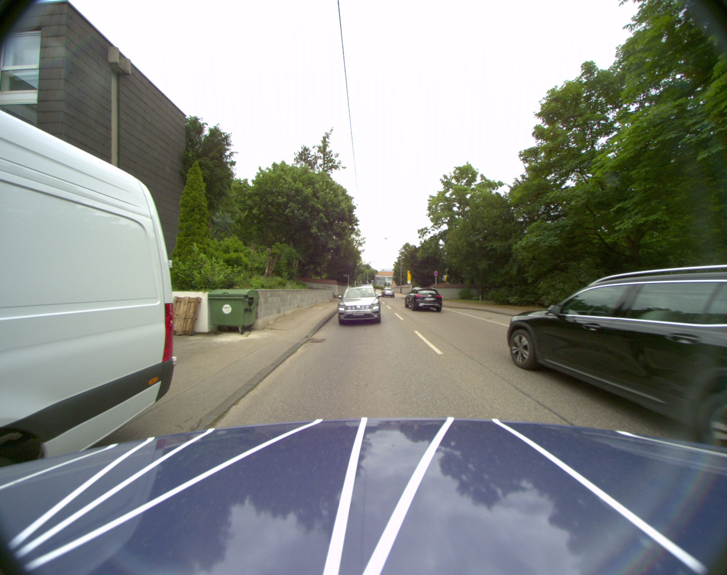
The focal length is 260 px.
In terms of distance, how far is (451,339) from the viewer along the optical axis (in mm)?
7703

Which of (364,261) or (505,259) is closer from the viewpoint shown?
(505,259)

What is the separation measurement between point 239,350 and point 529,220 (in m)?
20.4

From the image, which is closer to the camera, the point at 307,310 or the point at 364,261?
the point at 307,310

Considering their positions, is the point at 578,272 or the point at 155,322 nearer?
the point at 155,322

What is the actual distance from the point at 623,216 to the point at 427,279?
76.8 feet

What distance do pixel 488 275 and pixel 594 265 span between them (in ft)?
25.8

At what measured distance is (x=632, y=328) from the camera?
9.05 ft

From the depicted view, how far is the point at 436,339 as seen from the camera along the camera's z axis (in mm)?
7792

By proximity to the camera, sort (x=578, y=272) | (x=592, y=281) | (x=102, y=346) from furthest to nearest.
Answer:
(x=578, y=272)
(x=592, y=281)
(x=102, y=346)

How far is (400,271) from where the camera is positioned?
68.6 meters

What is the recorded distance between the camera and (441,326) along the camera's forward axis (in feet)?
34.0

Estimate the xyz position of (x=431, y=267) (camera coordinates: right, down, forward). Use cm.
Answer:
(864, -291, 3307)

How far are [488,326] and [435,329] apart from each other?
300cm

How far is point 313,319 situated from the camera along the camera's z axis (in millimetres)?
12285

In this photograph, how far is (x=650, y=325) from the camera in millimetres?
2690

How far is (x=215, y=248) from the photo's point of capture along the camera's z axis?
1197 cm

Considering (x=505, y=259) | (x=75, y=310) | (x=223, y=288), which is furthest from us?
(x=505, y=259)

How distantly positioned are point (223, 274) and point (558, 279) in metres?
18.7

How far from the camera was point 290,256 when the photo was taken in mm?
21328

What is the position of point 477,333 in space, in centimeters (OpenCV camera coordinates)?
(402, 152, 911)

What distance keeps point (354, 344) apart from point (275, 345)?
7.49ft

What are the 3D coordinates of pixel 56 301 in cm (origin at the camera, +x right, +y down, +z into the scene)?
(-203, 8, 168)
